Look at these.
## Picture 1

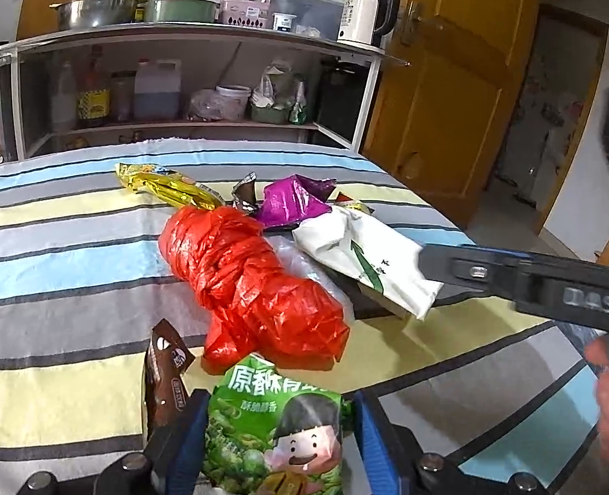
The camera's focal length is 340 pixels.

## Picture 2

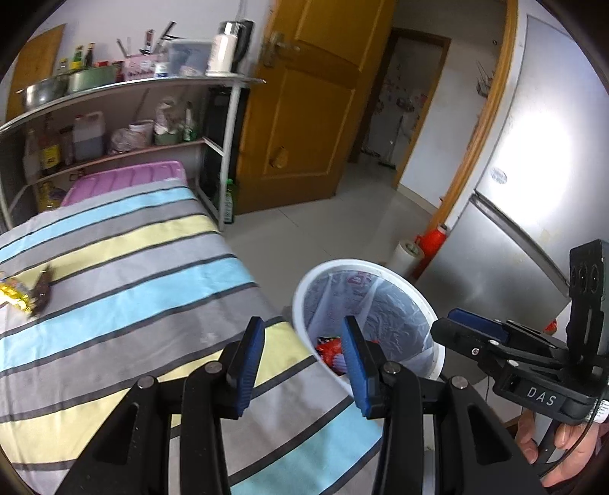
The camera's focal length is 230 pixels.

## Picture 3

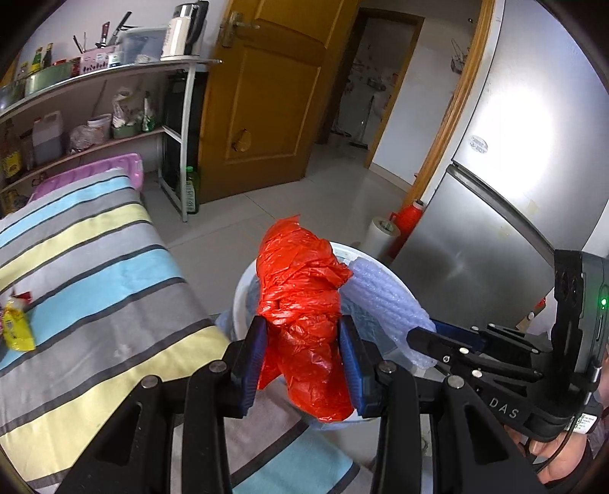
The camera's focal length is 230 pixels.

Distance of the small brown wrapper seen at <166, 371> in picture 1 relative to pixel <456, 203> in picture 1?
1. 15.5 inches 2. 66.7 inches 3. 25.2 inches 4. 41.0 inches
2

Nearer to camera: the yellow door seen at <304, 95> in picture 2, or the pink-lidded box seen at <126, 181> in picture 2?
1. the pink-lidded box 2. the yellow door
1

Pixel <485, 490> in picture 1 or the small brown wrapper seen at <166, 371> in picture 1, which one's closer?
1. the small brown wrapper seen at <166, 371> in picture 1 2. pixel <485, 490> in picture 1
2

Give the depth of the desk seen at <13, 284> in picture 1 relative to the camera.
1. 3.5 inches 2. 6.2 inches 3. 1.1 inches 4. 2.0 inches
2

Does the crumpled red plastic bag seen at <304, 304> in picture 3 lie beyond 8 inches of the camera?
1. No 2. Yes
1

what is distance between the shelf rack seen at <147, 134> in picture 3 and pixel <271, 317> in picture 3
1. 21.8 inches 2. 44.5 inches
2

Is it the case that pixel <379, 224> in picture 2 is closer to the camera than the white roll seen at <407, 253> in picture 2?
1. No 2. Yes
1

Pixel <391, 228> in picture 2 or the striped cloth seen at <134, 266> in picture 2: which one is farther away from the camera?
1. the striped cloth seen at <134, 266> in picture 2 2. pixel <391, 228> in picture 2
2

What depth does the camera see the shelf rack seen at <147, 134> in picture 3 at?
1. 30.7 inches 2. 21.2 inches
1

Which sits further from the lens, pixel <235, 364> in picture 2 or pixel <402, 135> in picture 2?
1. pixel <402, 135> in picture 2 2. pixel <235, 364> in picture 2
1

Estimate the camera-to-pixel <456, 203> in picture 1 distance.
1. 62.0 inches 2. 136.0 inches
1

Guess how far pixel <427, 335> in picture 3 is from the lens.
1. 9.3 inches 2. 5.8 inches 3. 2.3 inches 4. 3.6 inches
2

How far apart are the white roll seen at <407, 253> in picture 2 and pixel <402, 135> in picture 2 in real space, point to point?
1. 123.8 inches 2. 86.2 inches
1

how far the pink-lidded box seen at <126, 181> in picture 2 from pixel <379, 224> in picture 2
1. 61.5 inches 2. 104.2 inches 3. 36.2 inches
1

